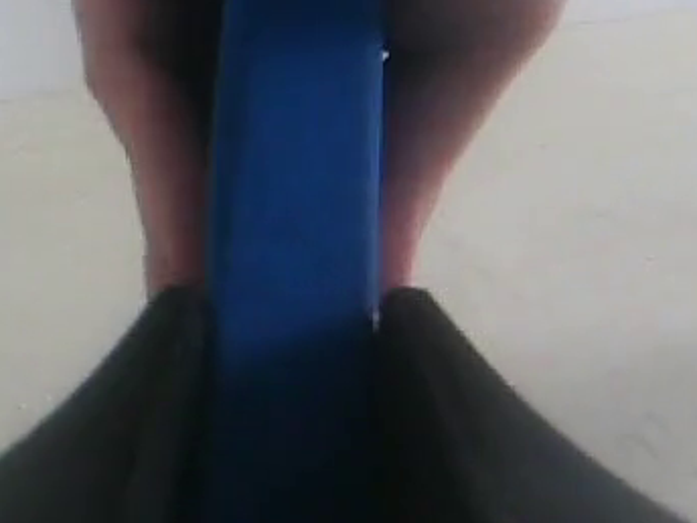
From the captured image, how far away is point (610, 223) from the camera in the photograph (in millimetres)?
675

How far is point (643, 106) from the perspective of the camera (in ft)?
2.629

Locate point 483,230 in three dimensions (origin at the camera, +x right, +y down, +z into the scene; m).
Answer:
(0.086, -0.021, 0.648)

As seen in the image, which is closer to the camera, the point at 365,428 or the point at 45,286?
the point at 365,428

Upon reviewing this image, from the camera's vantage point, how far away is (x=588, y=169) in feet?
2.364

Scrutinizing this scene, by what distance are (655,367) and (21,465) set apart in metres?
0.538

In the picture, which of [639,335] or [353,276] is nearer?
[353,276]

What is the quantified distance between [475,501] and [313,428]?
40 millimetres

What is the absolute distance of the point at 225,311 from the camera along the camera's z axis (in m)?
0.117

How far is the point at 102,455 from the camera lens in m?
0.078

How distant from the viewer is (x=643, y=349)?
23.02 inches

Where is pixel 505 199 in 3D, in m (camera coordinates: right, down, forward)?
(0.105, -0.042, 0.677)

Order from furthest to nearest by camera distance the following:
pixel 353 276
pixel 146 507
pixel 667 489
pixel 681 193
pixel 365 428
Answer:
pixel 681 193
pixel 667 489
pixel 353 276
pixel 365 428
pixel 146 507

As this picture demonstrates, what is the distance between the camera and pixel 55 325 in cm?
52.6

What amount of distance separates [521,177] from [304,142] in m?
0.590

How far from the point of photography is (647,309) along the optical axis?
0.613 meters

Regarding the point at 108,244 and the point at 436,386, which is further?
the point at 108,244

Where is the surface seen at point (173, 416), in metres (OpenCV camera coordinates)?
(-0.015, 0.013, 0.087)

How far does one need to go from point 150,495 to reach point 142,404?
1.4cm

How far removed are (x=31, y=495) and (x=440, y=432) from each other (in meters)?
0.033

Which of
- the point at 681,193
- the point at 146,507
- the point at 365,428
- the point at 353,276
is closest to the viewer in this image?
the point at 146,507

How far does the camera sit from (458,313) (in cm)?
58.4

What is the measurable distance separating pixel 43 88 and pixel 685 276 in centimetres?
42.9
